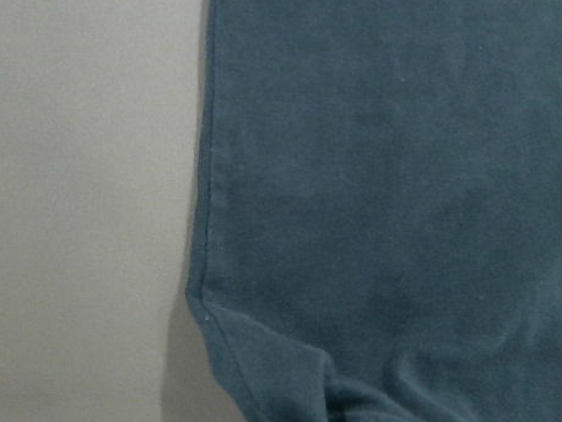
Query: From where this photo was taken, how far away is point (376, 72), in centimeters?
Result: approximately 21.4 centimeters
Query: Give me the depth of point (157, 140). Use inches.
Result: approximately 7.7 inches
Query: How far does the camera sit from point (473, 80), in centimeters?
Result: approximately 22.1 centimeters
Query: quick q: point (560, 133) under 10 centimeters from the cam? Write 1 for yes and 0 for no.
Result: 0
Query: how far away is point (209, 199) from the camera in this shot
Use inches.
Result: approximately 7.7 inches
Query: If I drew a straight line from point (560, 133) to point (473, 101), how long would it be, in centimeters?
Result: approximately 3.8 centimeters
